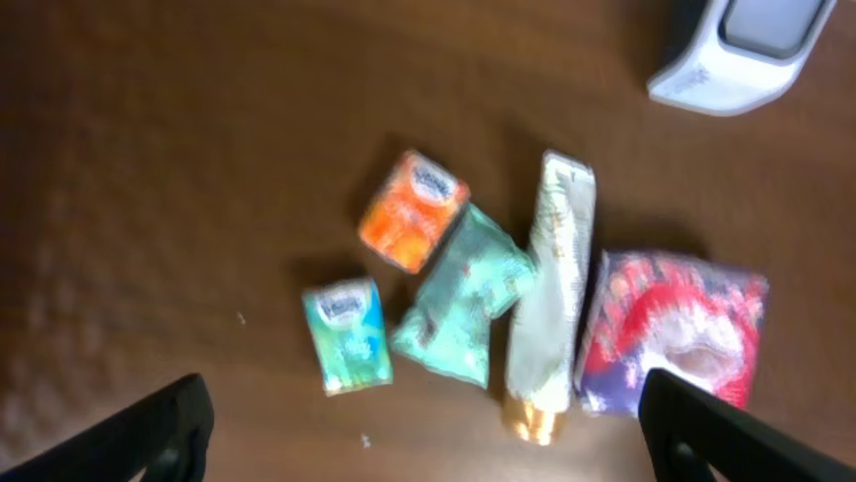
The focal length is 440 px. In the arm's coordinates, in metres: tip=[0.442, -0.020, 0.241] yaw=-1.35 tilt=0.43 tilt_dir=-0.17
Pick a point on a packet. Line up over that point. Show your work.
Packet: pixel (340, 305)
Where the gripper would land: (372, 265)
Offset right in the image ≈ -0.024 m
Offset up in the image ≈ -0.025 m
Image right, in the arm's axes = (cos(yaw), sin(yaw)) = (cos(-1.35), sin(-1.35)) = (0.219, -0.976)
Image up, in the arm's axes = (-sin(yaw), cos(yaw)) = (0.976, 0.219)
Move = offset right · image right + offset up · image up = -0.024 · (0.219, -0.976) + (-0.025) · (0.976, 0.219) = (-0.030, 0.018) m
New position = tip + move = (0.442, -0.020) + (-0.030, 0.018) = (0.412, -0.002) m
Length of the move = √((-0.030)² + 0.018²) = 0.035 m
Lined up before the move (within 0.02 m)? 0.035 ≥ 0.02, so no
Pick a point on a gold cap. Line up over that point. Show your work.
Gold cap: pixel (537, 423)
Where the gripper would land: (372, 265)
Offset right in the image ≈ 0.124 m
Offset up in the image ≈ -0.119 m
Image right, in the arm's axes = (cos(yaw), sin(yaw)) = (cos(-1.35), sin(-1.35)) = (0.219, -0.976)
Image up, in the arm's axes = (-sin(yaw), cos(yaw)) = (0.976, 0.219)
Move = offset right · image right + offset up · image up = 0.124 · (0.219, -0.976) + (-0.119) · (0.976, 0.219) = (-0.089, -0.147) m
New position = tip + move = (0.442, -0.020) + (-0.089, -0.147) = (0.353, -0.167) m
Length of the move = √((-0.089)² + (-0.147)²) = 0.172 m
Lined up before the move (within 0.02 m)? 0.172 ≥ 0.02, so no
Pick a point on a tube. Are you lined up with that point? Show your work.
Tube: pixel (549, 312)
Where the gripper would land: (372, 265)
Offset right in the image ≈ 0.130 m
Offset up in the image ≈ -0.031 m
Image right, in the arm's axes = (cos(yaw), sin(yaw)) = (cos(-1.35), sin(-1.35)) = (0.219, -0.976)
Image up, in the arm's axes = (-sin(yaw), cos(yaw)) = (0.976, 0.219)
Move = offset right · image right + offset up · image up = 0.130 · (0.219, -0.976) + (-0.031) · (0.976, 0.219) = (-0.002, -0.134) m
New position = tip + move = (0.442, -0.020) + (-0.002, -0.134) = (0.440, -0.154) m
Length of the move = √((-0.002)² + (-0.134)²) = 0.134 m
Lined up (within 0.02 m)? 0.134 ≥ 0.02, so no
